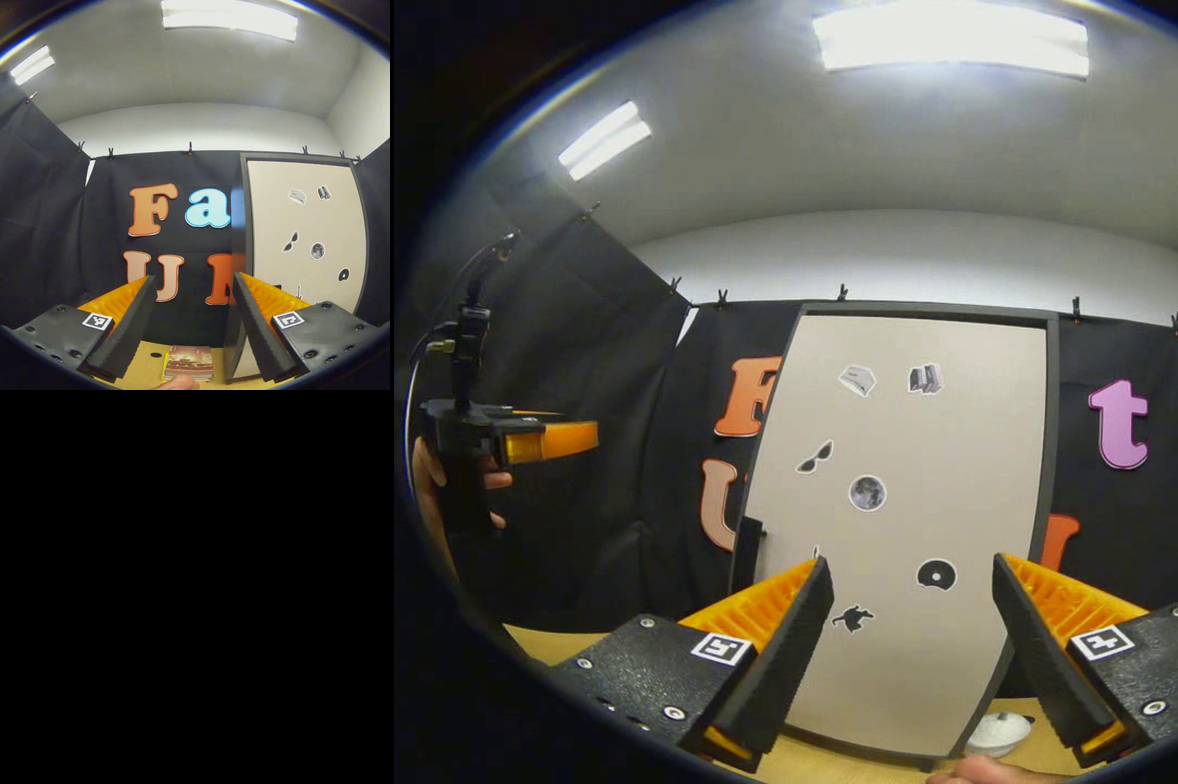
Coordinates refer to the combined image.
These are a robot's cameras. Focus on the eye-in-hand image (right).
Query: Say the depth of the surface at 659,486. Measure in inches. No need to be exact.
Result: About 44 inches from the camera.
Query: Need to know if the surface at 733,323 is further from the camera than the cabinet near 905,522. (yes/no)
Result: Yes
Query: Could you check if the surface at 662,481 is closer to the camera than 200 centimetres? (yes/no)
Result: Yes
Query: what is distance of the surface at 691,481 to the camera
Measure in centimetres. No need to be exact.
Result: Its depth is about 111 centimetres.
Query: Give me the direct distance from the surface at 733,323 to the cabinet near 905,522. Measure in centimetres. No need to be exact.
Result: Straight line: 118 centimetres.
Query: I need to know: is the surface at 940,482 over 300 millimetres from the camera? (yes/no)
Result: Yes
